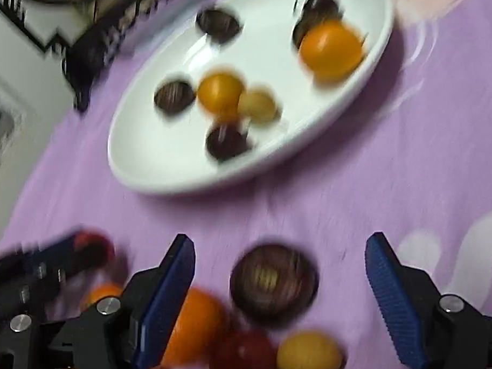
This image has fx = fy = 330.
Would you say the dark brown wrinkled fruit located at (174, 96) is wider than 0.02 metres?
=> Yes
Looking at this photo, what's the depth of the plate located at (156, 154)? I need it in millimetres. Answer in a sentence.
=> The range from the camera to the plate located at (156, 154) is 260 millimetres.
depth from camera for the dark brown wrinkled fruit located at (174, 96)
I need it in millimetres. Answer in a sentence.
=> Measured from the camera, the dark brown wrinkled fruit located at (174, 96) is 272 millimetres away.
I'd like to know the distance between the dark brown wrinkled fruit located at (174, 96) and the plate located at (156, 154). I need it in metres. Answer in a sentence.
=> Measured point to point, the dark brown wrinkled fruit located at (174, 96) and the plate located at (156, 154) are 0.053 metres apart.
